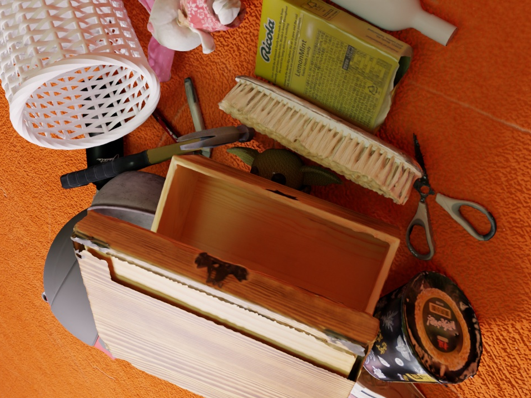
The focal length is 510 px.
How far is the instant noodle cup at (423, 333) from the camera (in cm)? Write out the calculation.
Endpoints: (369, 351), (482, 351)
Real span ≈ 14.4 cm
Span in pixels = 482 − 369 = 113 px
Distance = focal length × real span / span in pixels = 510 × 14.4 / 113 = 65.0 cm
